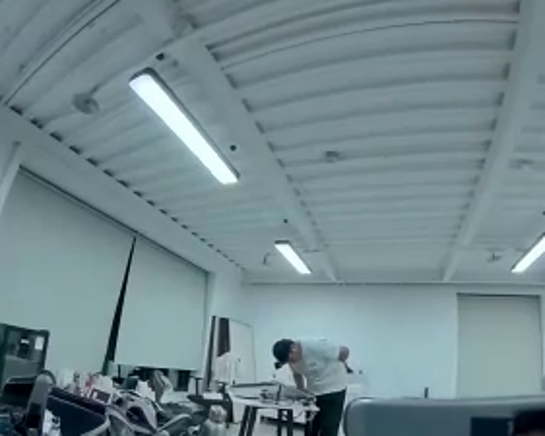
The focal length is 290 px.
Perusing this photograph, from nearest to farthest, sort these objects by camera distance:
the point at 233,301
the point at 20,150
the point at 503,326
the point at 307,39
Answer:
the point at 307,39 < the point at 20,150 < the point at 503,326 < the point at 233,301

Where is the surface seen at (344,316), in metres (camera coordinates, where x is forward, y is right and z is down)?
(4.412, 1.166, 1.542)

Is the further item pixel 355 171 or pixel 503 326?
pixel 503 326

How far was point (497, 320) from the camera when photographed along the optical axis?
149.72 inches

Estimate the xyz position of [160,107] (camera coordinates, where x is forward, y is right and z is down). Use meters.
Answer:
(1.953, -0.741, -0.772)

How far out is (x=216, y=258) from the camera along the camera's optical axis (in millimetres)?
5186

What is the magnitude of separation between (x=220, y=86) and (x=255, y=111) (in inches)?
16.26

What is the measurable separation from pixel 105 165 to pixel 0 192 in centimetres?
118.4

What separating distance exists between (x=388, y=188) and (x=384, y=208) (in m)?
0.36

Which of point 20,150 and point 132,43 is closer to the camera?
point 132,43

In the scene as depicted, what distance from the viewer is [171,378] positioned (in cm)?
409.4

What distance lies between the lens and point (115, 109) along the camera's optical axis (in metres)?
2.46

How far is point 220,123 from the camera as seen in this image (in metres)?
2.56

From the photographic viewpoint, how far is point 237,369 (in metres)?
4.30

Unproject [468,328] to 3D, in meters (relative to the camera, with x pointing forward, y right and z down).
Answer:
(3.883, 3.118, 1.565)

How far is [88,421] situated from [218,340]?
14.731ft

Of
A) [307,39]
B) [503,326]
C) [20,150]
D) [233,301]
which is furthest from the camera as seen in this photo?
[233,301]

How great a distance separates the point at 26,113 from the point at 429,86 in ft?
11.33

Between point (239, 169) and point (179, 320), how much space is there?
2.71 meters

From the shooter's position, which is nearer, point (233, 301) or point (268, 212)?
point (268, 212)

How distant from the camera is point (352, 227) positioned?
12.548ft

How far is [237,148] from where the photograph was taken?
281.4 centimetres

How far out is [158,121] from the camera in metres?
2.58
